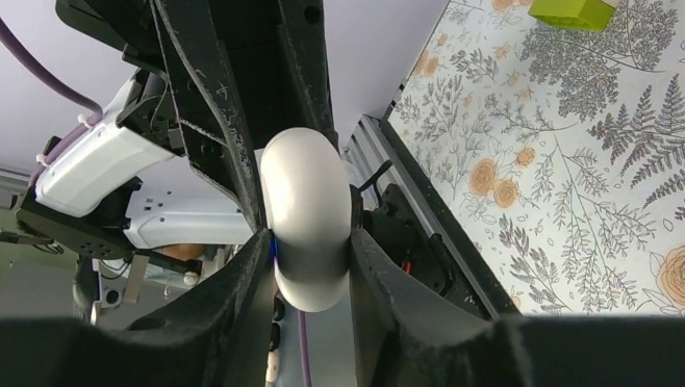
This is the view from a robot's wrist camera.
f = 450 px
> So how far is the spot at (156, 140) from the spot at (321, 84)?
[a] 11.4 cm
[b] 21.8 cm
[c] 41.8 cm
[b] 21.8 cm
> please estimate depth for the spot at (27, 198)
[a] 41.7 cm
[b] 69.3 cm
[a] 41.7 cm
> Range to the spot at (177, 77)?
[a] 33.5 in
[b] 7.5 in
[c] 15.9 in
[b] 7.5 in
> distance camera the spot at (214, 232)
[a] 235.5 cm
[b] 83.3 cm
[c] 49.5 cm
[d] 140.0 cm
[c] 49.5 cm
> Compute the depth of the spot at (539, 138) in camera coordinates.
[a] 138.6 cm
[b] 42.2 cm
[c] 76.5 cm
[b] 42.2 cm
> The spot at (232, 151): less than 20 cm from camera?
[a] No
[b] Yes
[b] Yes
